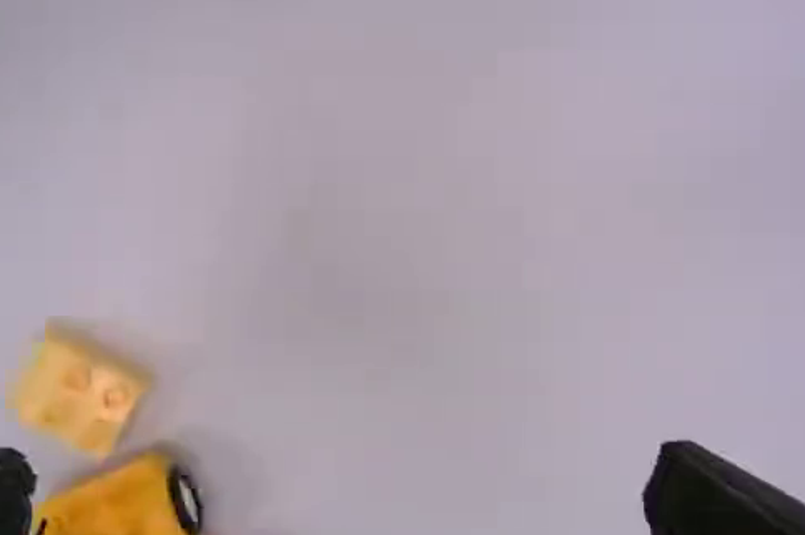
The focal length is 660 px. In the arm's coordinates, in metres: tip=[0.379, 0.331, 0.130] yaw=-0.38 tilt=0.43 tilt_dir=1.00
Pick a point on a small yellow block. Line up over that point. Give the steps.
Small yellow block: pixel (77, 392)
Spot straight below the gripper: (309, 318)
Gap right in the image ≈ -0.084 m
Gap up in the image ≈ -0.023 m
Image right, in the arm's axes = (cos(yaw), sin(yaw)) = (cos(-0.38), sin(-0.38)) = (0.929, -0.371)
Image up, in the arm's axes = (-sin(yaw), cos(yaw)) = (0.371, 0.929)
Move = gap right × image right + gap up × image up = -0.084 × (0.929, -0.371) + (-0.023) × (0.371, 0.929) = (-0.087, 0.010) m
Goal = tip + move = (0.379, 0.331) + (-0.087, 0.010) = (0.292, 0.341) m
Distance to move = √((-0.087)² + 0.010²) = 0.088 m
Lined up to begin with (within 0.02 m)? 0.088 ≥ 0.02, so no
